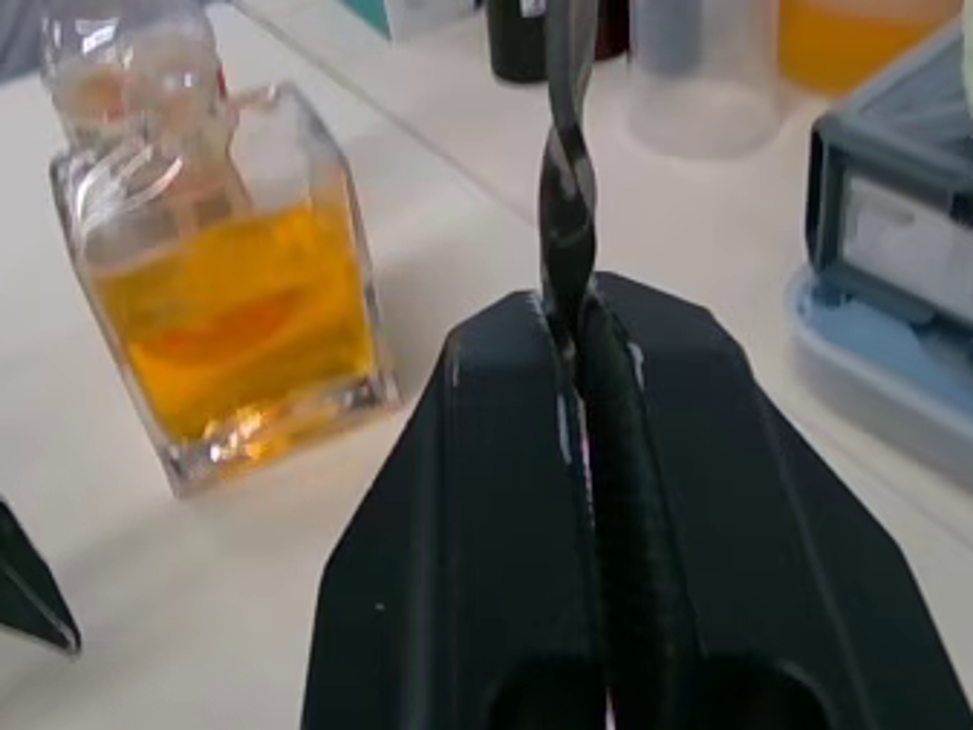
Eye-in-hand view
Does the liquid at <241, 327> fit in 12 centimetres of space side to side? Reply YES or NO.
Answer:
YES
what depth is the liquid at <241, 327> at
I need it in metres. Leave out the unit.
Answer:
0.369
